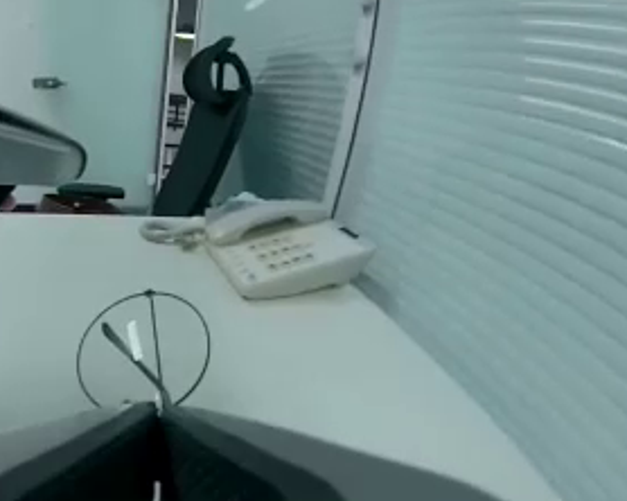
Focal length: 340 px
pixel (23,251) depth value:
35.7 cm
pixel (346,222) depth value:
62.4 cm
pixel (249,53) depth value:
94.6 cm
pixel (235,3) depth value:
99.6 cm
pixel (71,262) depth value:
37.7 cm
pixel (402,116) depth value:
51.7 cm
